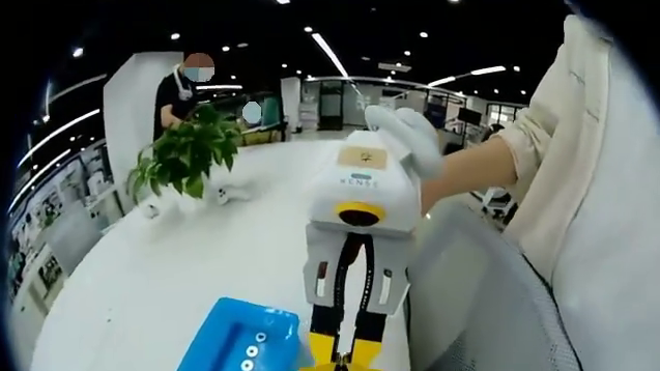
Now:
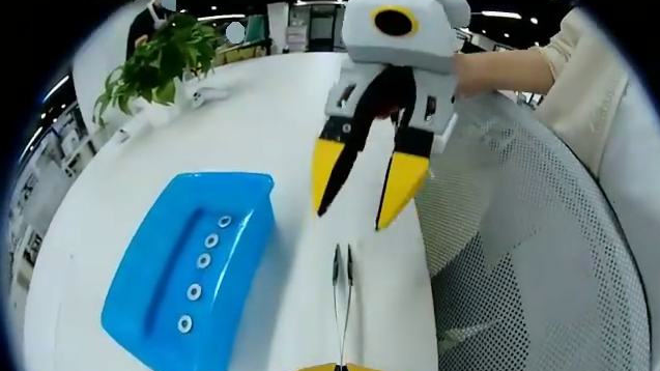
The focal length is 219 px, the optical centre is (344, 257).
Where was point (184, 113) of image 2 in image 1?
[211, 207]
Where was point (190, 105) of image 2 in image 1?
[215, 199]
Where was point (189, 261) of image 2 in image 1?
[234, 363]
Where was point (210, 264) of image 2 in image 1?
[253, 369]
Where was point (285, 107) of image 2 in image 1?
[301, 221]
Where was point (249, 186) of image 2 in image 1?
[281, 318]
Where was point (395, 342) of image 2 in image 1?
out of view
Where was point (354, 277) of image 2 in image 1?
out of view
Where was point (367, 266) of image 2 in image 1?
out of view
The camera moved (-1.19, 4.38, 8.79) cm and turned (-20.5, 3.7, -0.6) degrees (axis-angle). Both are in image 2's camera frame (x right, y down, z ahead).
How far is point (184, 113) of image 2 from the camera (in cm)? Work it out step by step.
Same point in image 1: (211, 207)
Lens distortion: too large to triangulate
Depth by eye ≈ 38.1 cm
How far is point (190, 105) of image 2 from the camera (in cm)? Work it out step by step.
Same point in image 1: (215, 199)
Lens distortion: too large to triangulate
Depth by eye ≈ 38.6 cm
